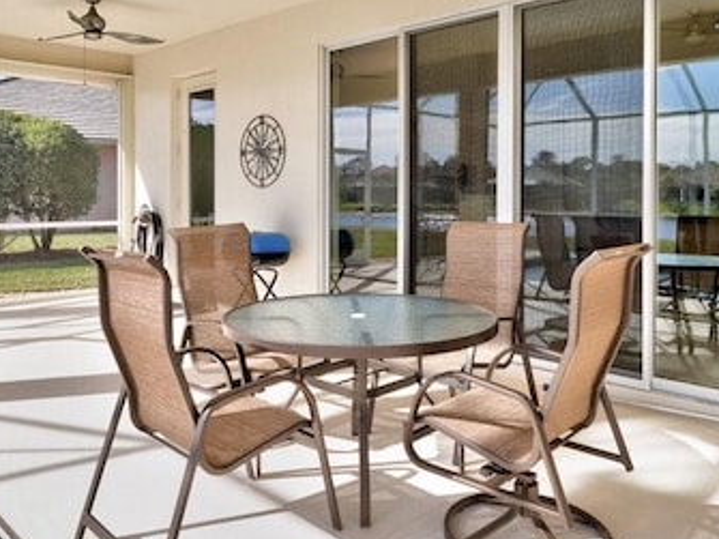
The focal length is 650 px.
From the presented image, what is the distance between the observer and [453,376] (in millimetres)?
2166

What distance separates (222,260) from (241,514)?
1720 mm

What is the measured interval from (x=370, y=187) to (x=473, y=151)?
106 cm

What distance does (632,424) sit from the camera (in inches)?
141

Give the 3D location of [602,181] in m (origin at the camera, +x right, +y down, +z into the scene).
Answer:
(1.47, -0.55, 4.03)

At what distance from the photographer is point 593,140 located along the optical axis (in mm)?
4038

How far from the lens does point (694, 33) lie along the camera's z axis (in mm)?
3715

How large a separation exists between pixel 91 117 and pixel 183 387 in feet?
25.6

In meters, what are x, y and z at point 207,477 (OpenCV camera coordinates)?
(-0.65, 0.87, 2.80)

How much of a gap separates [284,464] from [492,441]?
1163 mm

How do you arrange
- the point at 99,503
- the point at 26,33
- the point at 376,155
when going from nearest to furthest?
1. the point at 99,503
2. the point at 376,155
3. the point at 26,33

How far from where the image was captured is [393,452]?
10.3 feet

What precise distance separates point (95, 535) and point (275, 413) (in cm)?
75

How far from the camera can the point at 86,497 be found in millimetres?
2434

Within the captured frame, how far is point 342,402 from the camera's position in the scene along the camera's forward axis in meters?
3.91

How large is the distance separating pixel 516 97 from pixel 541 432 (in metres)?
2.91

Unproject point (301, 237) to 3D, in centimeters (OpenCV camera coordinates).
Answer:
(-53, -30, 582)

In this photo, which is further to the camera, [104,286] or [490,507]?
[490,507]

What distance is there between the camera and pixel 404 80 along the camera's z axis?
498cm

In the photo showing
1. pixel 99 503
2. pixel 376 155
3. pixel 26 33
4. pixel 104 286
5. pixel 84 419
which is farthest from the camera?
pixel 26 33

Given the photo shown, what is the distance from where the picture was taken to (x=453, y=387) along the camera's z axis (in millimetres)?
3475

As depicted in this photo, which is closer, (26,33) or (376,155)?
(376,155)

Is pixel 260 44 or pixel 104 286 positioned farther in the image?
pixel 260 44
